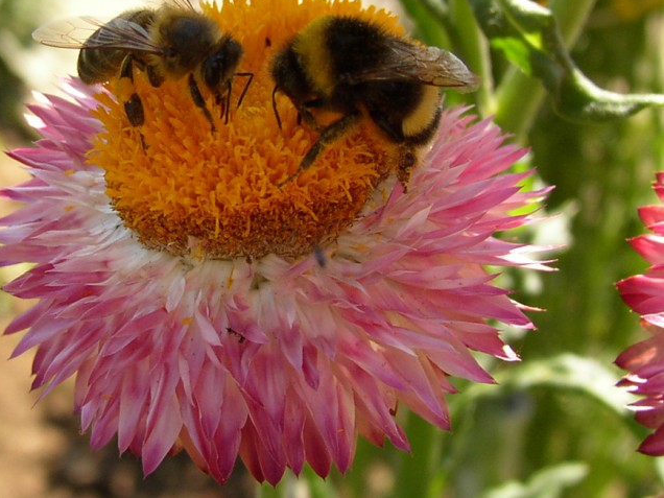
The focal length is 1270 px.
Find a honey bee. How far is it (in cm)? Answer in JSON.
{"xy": [152, 39], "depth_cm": 10.2}
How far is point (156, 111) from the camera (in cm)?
10.0
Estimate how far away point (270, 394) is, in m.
0.089
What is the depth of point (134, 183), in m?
0.098
